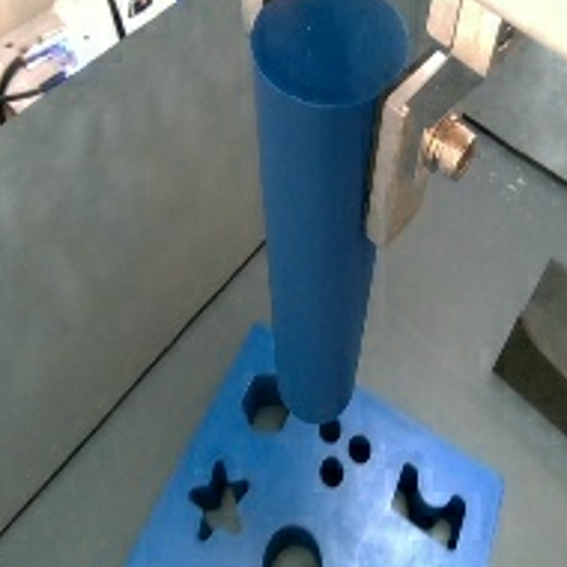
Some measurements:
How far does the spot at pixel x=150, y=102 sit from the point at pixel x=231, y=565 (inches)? 12.6 inches
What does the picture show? A gripper holds a long blue cylinder above a blue board with shaped holes, on a grey surface.
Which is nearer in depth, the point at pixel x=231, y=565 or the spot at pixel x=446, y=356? The point at pixel x=231, y=565
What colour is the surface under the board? Grey
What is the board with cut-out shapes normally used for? It is normally used for fitting matching shaped pieces into its holes.
